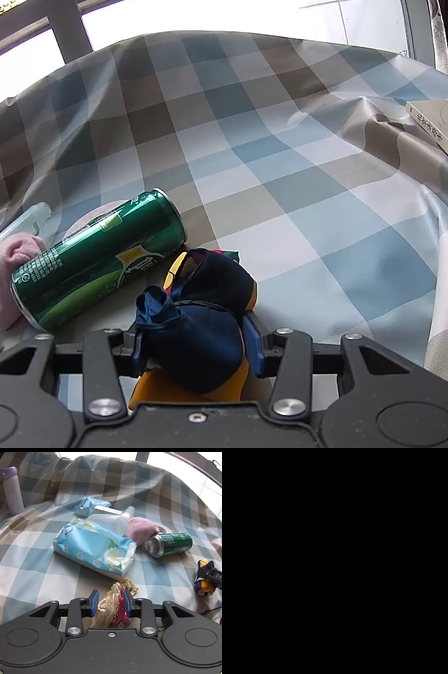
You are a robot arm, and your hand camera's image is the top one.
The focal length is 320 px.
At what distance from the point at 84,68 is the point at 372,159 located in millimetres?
460

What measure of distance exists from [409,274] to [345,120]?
0.827ft

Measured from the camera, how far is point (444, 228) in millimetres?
164

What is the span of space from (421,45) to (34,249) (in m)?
1.303

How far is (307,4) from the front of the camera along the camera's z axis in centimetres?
78.5

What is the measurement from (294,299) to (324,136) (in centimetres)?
25.5

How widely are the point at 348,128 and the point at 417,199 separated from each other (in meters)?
0.154

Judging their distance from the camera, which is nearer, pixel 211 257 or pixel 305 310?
pixel 211 257

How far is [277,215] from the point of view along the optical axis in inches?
10.31

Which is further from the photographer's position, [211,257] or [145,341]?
[211,257]

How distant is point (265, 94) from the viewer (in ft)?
1.511

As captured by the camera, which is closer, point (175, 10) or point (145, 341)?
point (145, 341)

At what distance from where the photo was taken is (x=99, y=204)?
386 millimetres

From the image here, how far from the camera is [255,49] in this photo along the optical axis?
0.490m

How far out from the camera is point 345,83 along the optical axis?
0.439m

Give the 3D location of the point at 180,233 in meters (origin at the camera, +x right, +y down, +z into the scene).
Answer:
(-0.034, 0.007, 0.240)

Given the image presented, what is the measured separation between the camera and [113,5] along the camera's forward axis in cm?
61.7

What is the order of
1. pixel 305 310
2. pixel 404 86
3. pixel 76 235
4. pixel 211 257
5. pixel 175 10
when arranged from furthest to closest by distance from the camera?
pixel 175 10 > pixel 404 86 > pixel 76 235 > pixel 305 310 > pixel 211 257

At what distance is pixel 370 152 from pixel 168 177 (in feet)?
0.801

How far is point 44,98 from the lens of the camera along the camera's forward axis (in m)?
0.439

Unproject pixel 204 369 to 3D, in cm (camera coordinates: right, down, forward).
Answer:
(-0.7, 5.5, 11.1)

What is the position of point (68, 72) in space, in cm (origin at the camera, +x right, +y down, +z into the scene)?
(-25.7, -26.3, 44.6)

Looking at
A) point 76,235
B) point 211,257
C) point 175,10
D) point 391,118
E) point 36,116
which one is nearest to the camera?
point 211,257
